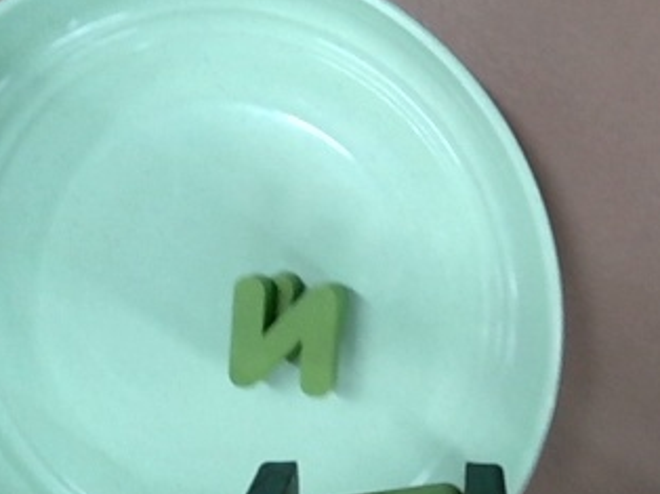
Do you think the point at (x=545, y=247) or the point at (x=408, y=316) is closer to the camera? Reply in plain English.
The point at (x=545, y=247) and the point at (x=408, y=316) differ in depth, and the closer of them is the point at (x=545, y=247).

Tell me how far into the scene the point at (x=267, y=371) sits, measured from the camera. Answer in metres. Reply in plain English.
Relative to the camera, the point at (x=267, y=371) sits at a depth of 0.230 meters.

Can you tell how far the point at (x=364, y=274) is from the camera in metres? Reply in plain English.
The depth of the point at (x=364, y=274) is 0.239 meters.

